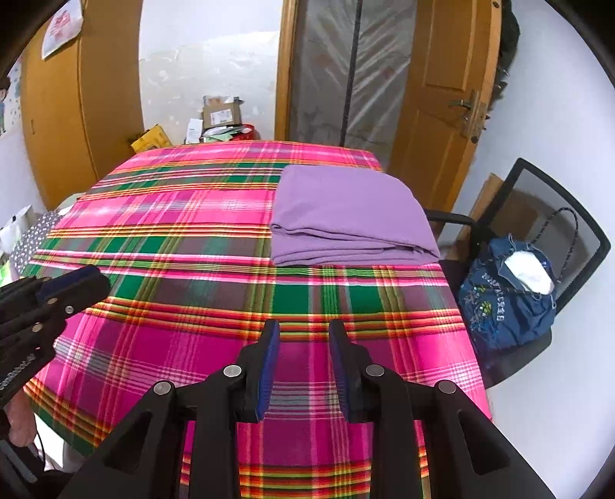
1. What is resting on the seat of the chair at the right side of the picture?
It is a blue bag.
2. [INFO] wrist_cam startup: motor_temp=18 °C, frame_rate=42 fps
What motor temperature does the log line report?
The log line reports a motor temperature of 18 °C.
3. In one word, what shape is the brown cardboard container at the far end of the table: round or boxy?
Boxy
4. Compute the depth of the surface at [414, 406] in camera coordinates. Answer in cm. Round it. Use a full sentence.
The z-distance from the camera to the surface at [414, 406] is 6 centimetres.
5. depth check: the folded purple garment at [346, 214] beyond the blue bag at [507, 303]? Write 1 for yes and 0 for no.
0
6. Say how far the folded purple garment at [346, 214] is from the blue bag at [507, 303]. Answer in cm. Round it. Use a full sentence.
The blue bag at [507, 303] lies at a distance from the folded purple garment at [346, 214] of about 50 centimetres.
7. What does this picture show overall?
Black robot grippers reach toward a table covered in a bright plaid cloth, with folded purple fabric on it and a chair holding a bag beside it.
